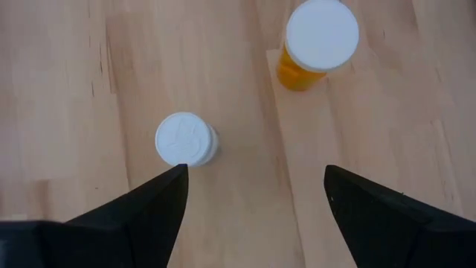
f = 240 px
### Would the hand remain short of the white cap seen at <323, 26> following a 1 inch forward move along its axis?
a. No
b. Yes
b.

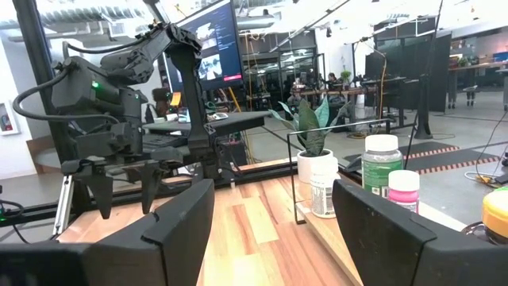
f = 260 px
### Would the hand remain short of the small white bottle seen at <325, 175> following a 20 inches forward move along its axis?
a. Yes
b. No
b.

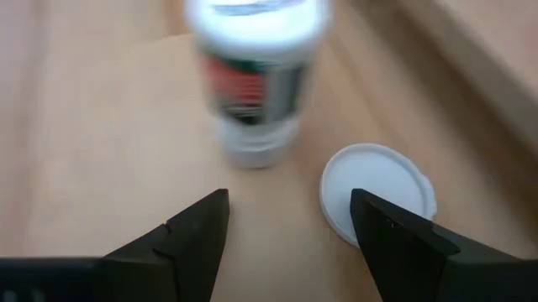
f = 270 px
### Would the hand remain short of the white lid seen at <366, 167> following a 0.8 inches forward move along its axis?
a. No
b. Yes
a.

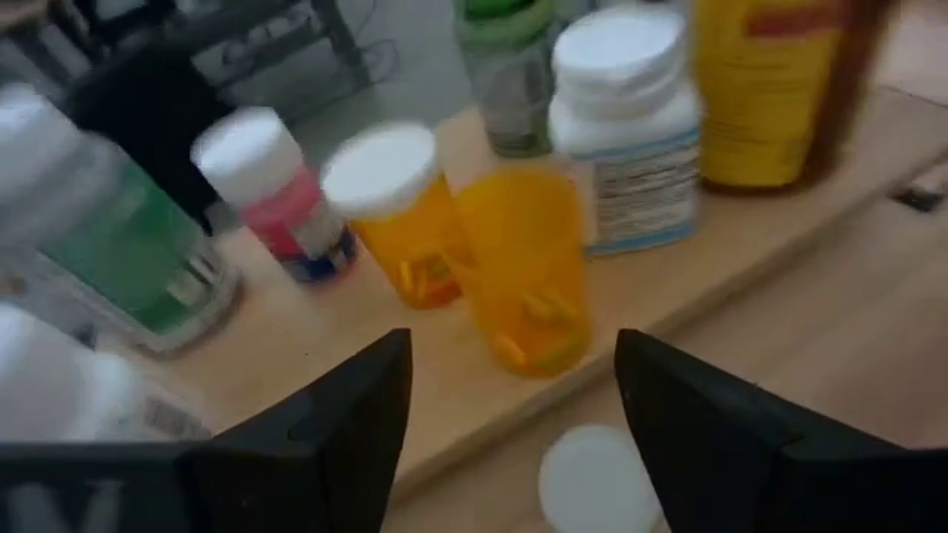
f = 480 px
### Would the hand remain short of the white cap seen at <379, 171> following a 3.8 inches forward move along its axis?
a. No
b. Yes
a.

